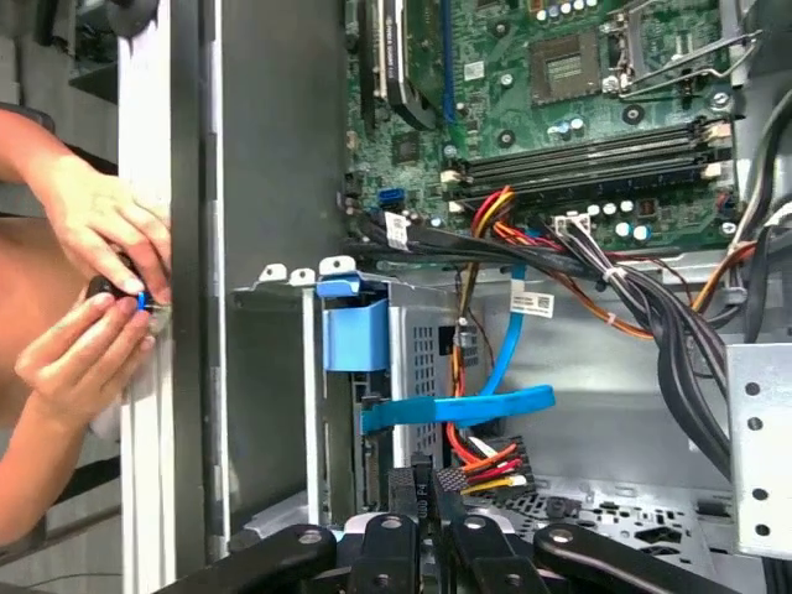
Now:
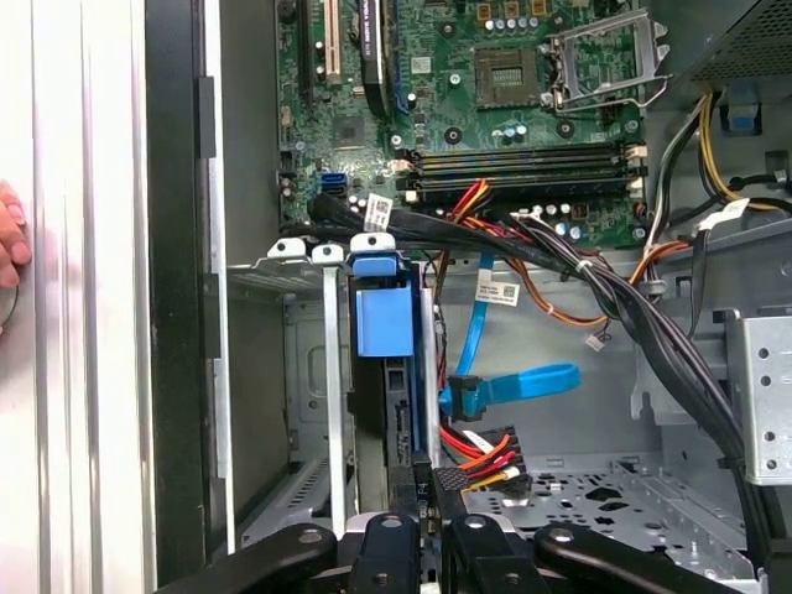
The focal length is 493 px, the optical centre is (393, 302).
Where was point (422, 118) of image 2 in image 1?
[475, 124]
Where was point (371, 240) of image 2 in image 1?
[336, 264]
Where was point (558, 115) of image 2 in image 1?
[625, 100]
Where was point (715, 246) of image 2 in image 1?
[778, 247]
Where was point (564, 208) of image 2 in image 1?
[626, 206]
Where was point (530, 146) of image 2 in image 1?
[589, 140]
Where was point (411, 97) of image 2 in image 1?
[460, 105]
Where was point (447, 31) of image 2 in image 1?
[500, 31]
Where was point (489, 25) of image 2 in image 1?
[541, 15]
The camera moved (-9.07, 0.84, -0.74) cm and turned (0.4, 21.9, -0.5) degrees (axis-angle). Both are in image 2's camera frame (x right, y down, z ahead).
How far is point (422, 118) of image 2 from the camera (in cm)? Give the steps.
Match in image 1: (475, 124)
Lens distortion: small
Corrected for the turn = (475, 124) rotated by (-0.4, -21.9, 0.5) degrees = (286, 126)
Parallax in x = 286 - 422 = -136 px
Pixels from centre = 286 - 393 = -107 px
Depth = (focal length × move right - pixels from centre × move ahead) / parallax = (493 × (-9.07) - (-107) × (-0.74)) / (-136) = (-4471.51 - 79.18) / (-136) = -4550.69 / (-136) = 33.5 cm
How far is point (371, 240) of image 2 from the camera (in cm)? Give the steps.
Match in image 1: (336, 264)
Lens distortion: small
Corrected for the turn = (336, 264) rotated by (-0.4, -21.9, 0.5) degrees = (126, 261)
Parallax in x = 126 - 371 = -245 px
Pixels from centre = 126 - 393 = -267 px
Depth = (focal length × move right - pixels from centre × move ahead) / parallax = (493 × (-9.07) - (-267) × (-0.74)) / (-245) = (-4471.51 - 197.58) / (-245) = -4669.09 / (-245) = 19.1 cm
